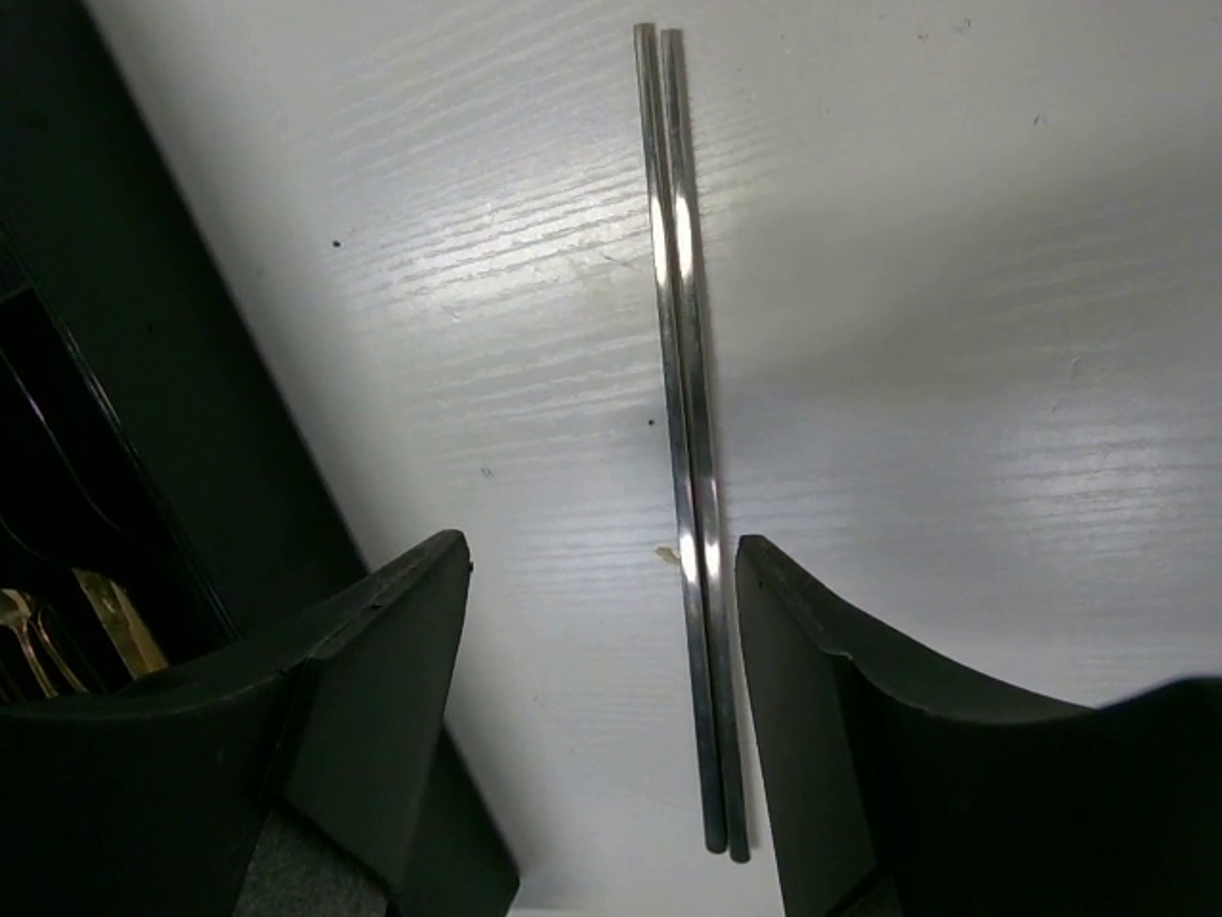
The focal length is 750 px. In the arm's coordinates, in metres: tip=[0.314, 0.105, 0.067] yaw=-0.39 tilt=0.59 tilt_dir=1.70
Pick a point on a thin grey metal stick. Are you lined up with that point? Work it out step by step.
Thin grey metal stick: pixel (646, 39)
Where the gripper would land: (670, 457)
Offset right in the image ≈ -0.007 m
Offset up in the image ≈ 0.096 m
Image right, in the arm's axes = (cos(yaw), sin(yaw)) = (cos(-0.39), sin(-0.39)) = (0.925, -0.380)
Image up, in the arm's axes = (-sin(yaw), cos(yaw)) = (0.380, 0.925)
Move = offset right * image right + offset up * image up = -0.007 * (0.925, -0.380) + 0.096 * (0.380, 0.925) = (0.030, 0.091) m
Goal = tip + move = (0.314, 0.105) + (0.030, 0.091) = (0.344, 0.196) m
Length of the move = sqrt(0.030^2 + 0.091^2) = 0.096 m
Lined up (within 0.02 m)? 0.096 >= 0.02, so no
